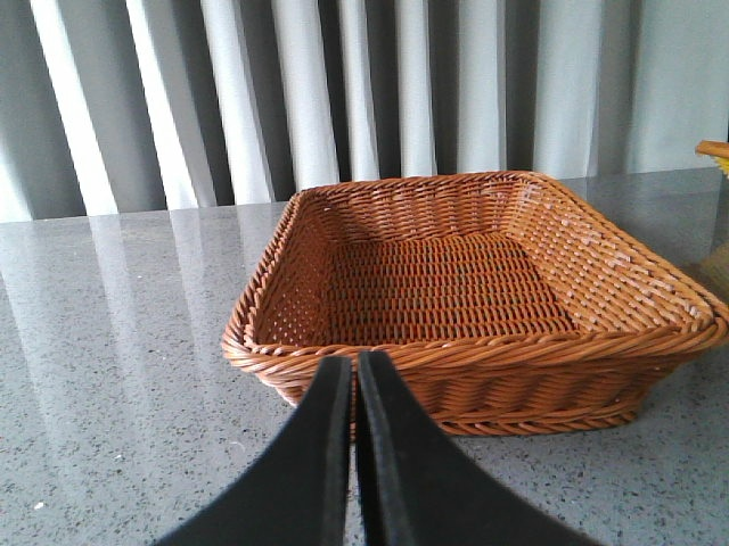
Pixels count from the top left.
[INFO] the point at (480, 333) vs the point at (616, 404) farther: point at (480, 333)
[INFO] the empty brown wicker basket at (480, 354) z distance from camera (m): 0.249
[INFO] which farther the point at (370, 201) vs the point at (680, 428): point at (370, 201)
[INFO] true distance the empty brown wicker basket at (480, 354) to the point at (616, 404) (m): 0.089
